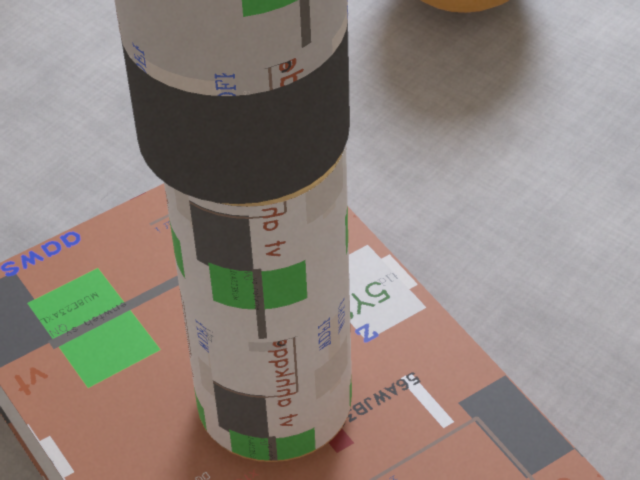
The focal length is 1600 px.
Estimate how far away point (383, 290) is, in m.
0.583
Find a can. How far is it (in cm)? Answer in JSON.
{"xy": [268, 316], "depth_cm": 47.3}
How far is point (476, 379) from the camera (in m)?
0.555
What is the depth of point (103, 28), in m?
0.733
